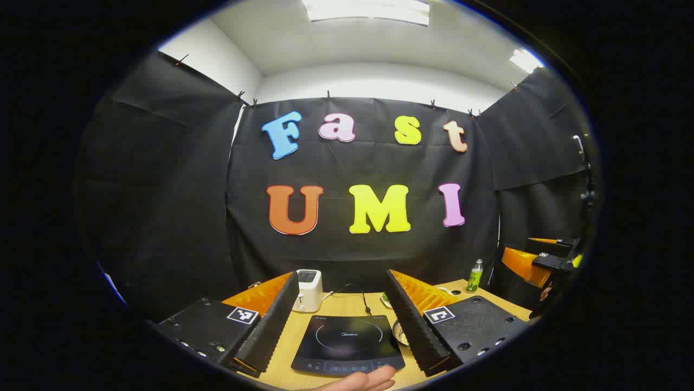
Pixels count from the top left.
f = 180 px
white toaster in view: yes
